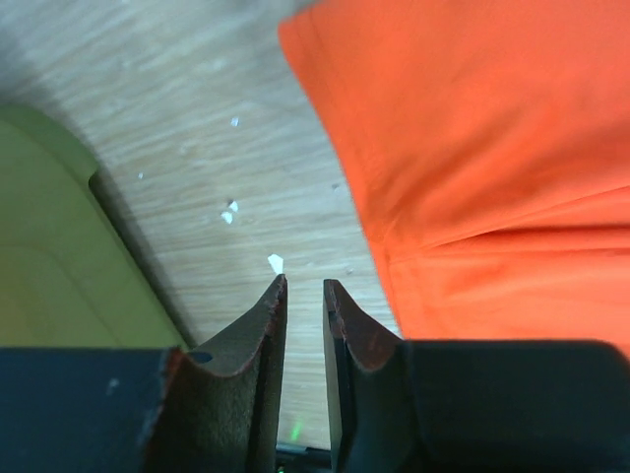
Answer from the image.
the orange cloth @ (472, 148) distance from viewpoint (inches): 6.3
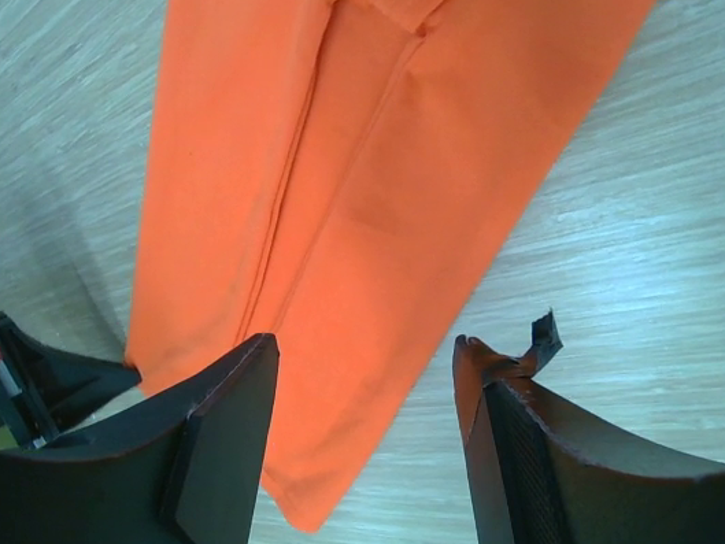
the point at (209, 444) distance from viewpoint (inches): 3.5
